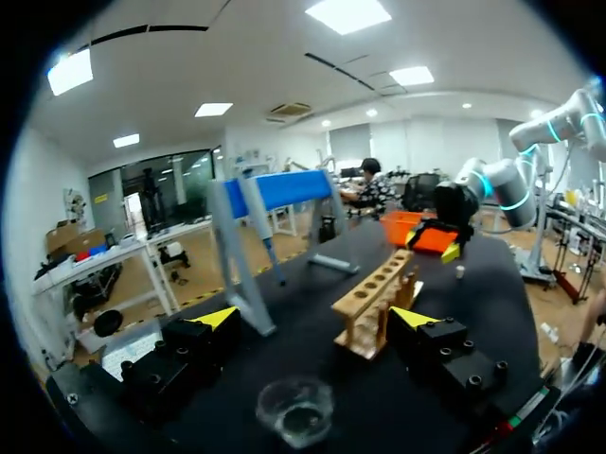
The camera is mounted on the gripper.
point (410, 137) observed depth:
436.1 cm
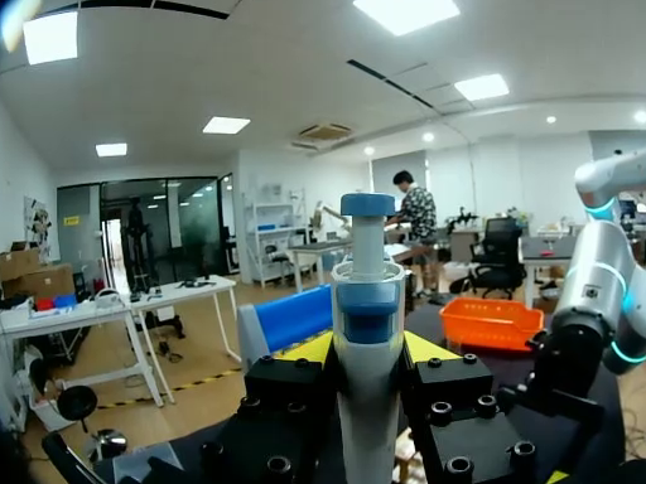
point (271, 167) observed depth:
511.2 cm
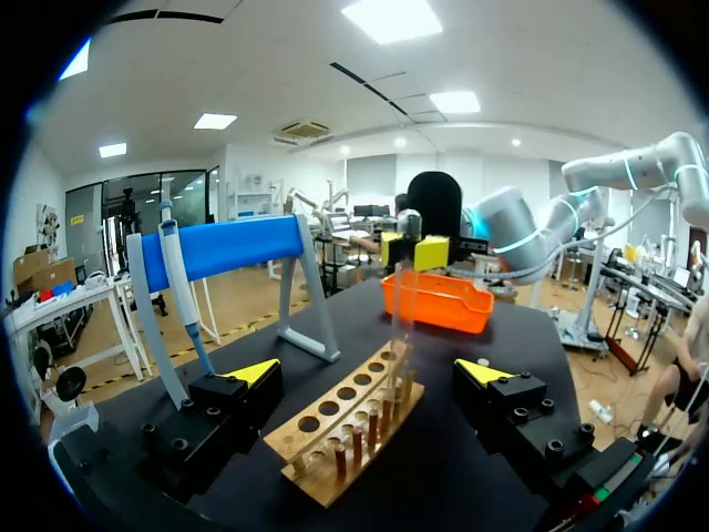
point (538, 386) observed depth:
5.5 cm
